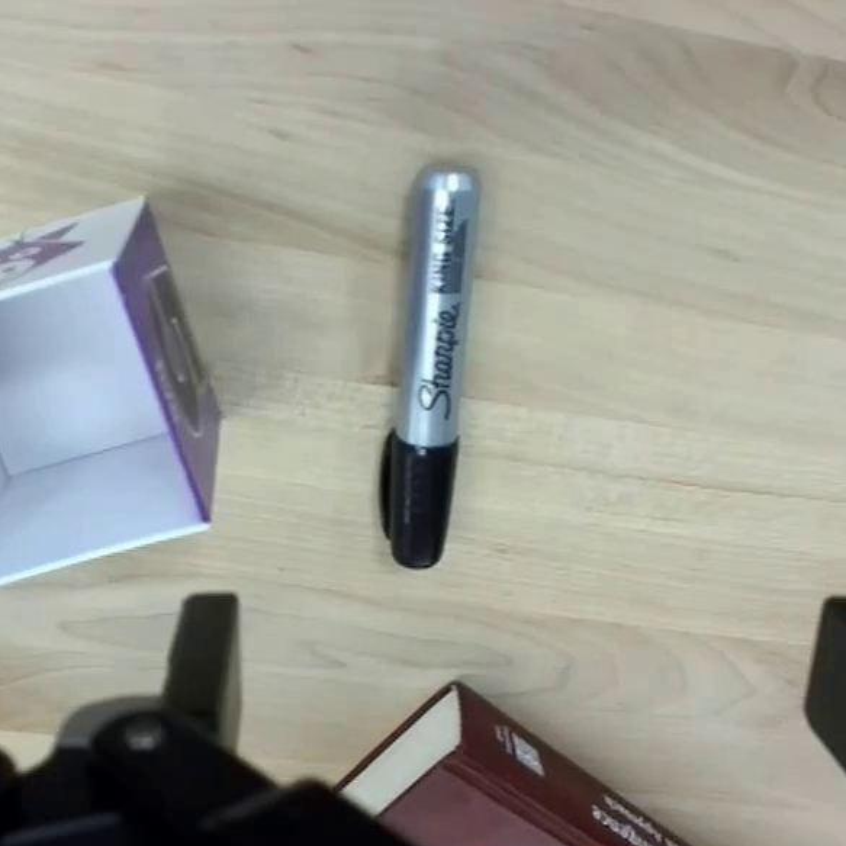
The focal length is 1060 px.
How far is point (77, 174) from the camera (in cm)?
33.5
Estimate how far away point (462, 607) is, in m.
0.42
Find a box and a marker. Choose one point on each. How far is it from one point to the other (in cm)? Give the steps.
Box: at (16, 367), depth ≈ 36.0 cm
Marker: at (443, 222), depth ≈ 32.9 cm
Difference in the image plane ≈ 14.7 cm
Depth difference = 36.0 − 32.9 = 3.1 cm
Distance = √(difference in the image plane² + depth difference²) = √(14.7² + 3.1²) = 15.0 cm
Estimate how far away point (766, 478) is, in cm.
39.9
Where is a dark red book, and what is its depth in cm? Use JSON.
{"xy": [462, 781], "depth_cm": 40.7}
